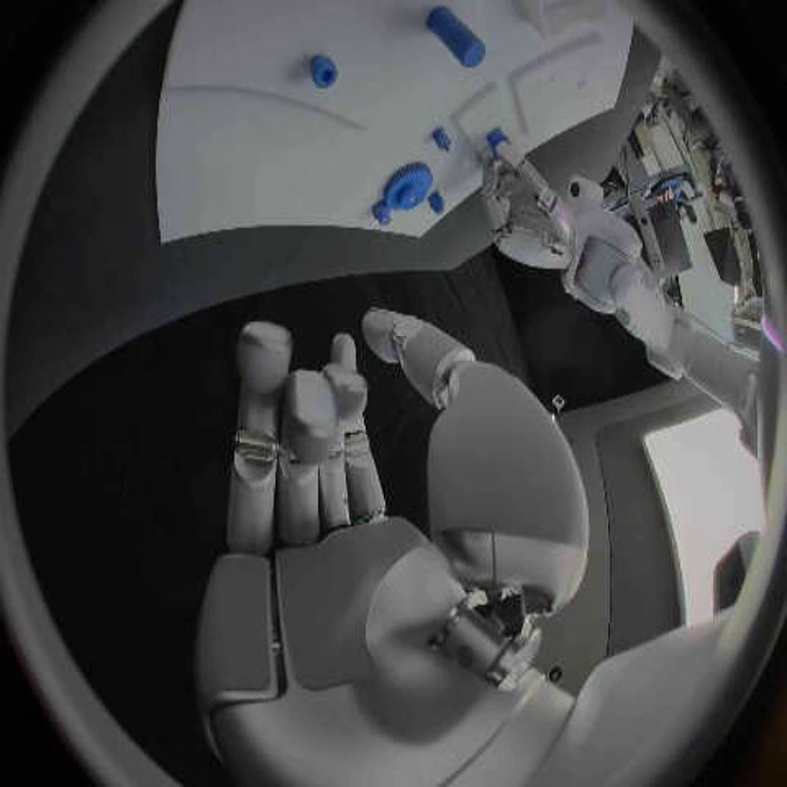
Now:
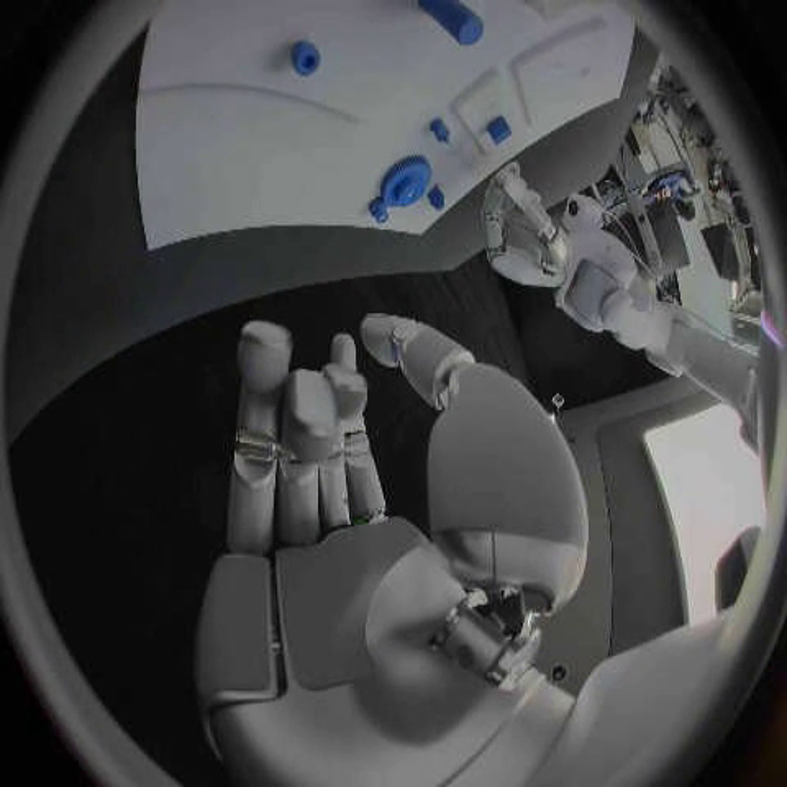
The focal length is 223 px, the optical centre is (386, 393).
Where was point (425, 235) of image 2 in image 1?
[425, 237]
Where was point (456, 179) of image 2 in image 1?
[456, 185]
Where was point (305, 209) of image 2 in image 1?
[312, 211]
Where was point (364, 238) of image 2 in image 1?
[367, 239]
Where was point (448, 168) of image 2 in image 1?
[448, 174]
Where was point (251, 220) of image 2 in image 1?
[260, 221]
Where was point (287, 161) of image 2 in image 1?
[296, 167]
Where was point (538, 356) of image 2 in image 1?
[538, 357]
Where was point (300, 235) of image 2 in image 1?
[306, 235]
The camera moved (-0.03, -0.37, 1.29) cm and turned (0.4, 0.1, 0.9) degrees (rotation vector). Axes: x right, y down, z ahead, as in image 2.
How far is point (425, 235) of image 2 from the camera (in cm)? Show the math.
Match in image 1: (425, 237)
Lens distortion: too large to triangulate
Estimated depth ≈ 41.1 cm
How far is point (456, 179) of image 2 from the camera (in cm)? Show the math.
Match in image 1: (456, 185)
Lens distortion: too large to triangulate
Estimated depth ≈ 24.5 cm
